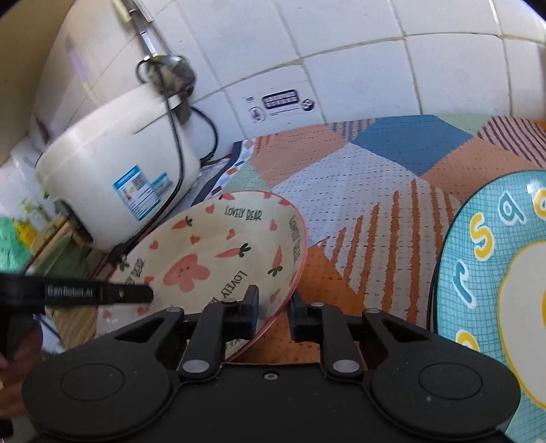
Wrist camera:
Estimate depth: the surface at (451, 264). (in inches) 3.9 in
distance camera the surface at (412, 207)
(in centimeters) 18.8 cm
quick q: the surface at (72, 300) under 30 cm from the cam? yep
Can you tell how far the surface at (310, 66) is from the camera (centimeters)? 30.7 cm
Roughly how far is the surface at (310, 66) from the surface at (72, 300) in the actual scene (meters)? 0.389 m
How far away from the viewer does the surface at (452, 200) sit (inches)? 6.8 in
